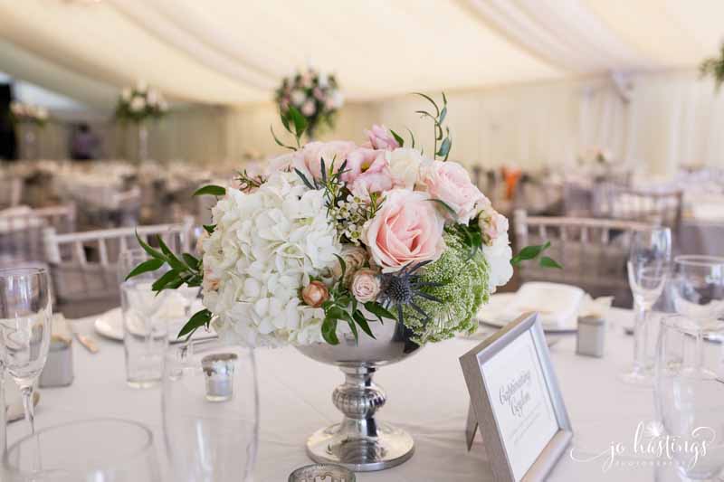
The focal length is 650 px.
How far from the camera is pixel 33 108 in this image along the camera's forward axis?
13750 millimetres

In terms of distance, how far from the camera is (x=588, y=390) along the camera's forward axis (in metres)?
1.20

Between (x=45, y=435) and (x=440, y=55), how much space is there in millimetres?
9557

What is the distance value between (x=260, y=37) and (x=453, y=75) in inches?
132

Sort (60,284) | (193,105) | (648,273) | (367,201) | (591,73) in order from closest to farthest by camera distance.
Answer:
(367,201) → (648,273) → (60,284) → (591,73) → (193,105)

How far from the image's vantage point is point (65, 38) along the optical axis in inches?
414

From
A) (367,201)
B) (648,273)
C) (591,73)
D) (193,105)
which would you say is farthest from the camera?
(193,105)

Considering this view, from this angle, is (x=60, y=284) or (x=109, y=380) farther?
(x=60, y=284)

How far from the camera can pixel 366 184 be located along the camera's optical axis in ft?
2.75

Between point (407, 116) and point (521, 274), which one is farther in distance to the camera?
point (407, 116)

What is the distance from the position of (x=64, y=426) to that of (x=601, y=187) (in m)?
5.71

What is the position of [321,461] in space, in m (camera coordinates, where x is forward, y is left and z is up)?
(0.93, 0.06, -0.31)

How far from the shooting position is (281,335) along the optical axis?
2.66 ft

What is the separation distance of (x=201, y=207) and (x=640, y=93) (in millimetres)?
9788

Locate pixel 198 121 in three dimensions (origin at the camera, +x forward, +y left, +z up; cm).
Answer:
(1741, 436, 319)

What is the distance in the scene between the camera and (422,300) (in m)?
0.83

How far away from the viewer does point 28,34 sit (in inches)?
417

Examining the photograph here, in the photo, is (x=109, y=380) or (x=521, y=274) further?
(x=521, y=274)

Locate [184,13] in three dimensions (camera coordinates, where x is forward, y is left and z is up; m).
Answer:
(8.36, 2.28, 2.92)

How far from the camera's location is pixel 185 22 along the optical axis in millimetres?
8586

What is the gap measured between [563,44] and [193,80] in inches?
293

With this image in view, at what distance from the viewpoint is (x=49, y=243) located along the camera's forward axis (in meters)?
2.04

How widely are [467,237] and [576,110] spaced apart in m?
10.9
